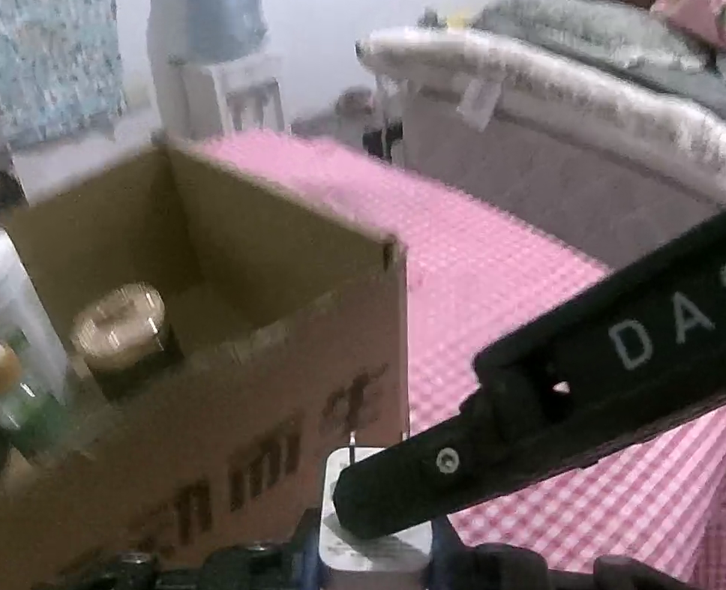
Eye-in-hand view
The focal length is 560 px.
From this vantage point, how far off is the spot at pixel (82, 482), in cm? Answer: About 13.3 centimeters
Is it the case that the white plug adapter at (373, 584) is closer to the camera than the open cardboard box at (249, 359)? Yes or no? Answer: Yes
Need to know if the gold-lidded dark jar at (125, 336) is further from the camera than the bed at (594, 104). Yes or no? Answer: No
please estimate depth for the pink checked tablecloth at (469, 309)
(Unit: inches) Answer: About 12.8 inches
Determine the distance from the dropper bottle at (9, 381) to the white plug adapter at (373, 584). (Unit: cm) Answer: About 20.2 centimeters
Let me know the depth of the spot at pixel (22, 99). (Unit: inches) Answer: About 59.0 inches
